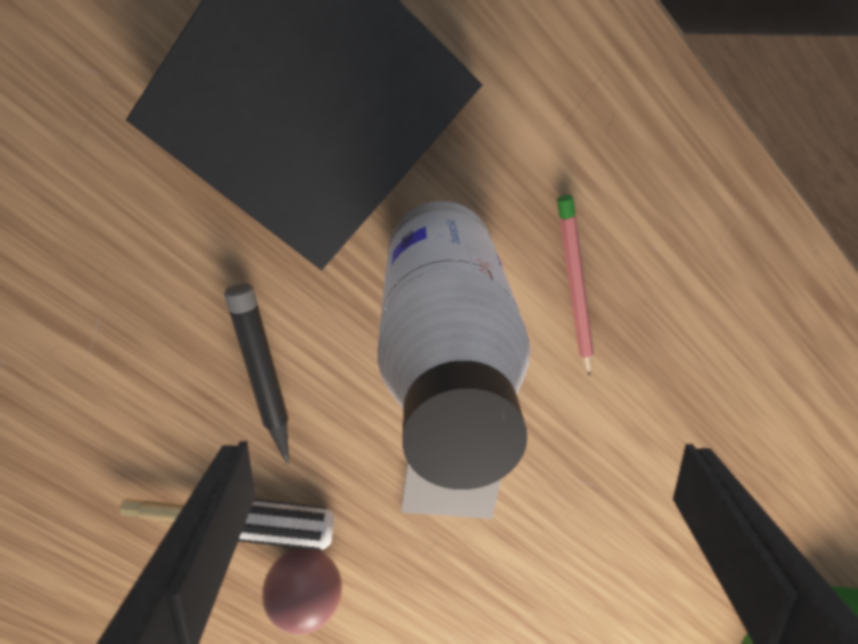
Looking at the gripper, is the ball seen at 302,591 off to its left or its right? left
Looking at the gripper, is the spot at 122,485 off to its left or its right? left
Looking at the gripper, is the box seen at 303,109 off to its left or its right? left
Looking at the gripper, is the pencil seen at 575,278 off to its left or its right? right
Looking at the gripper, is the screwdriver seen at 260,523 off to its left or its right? left
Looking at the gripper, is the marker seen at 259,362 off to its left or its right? left
